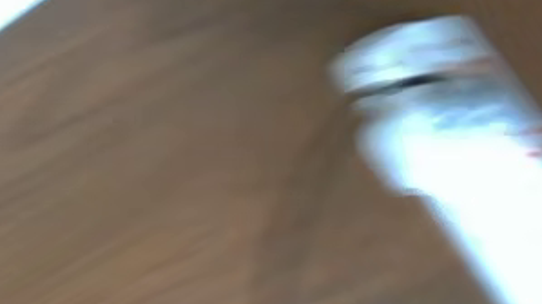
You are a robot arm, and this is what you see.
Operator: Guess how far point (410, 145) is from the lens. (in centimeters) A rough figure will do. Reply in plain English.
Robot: Measured from the camera, point (410, 145) is 34 cm away.
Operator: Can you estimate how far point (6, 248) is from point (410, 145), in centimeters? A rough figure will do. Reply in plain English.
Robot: Straight-line distance, point (410, 145) to point (6, 248): 32 cm.
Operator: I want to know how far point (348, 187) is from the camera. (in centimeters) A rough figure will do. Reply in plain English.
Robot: The distance between the lens and point (348, 187) is 40 cm.
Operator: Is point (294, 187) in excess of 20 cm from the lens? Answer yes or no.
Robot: Yes.
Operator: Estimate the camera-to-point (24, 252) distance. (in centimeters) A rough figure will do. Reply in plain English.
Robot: The estimated depth of point (24, 252) from the camera is 44 cm.
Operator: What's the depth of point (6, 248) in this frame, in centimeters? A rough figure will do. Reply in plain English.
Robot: The z-distance from the camera to point (6, 248) is 45 cm.
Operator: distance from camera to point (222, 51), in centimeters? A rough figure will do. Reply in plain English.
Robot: From where the picture was taken, point (222, 51) is about 45 cm away.
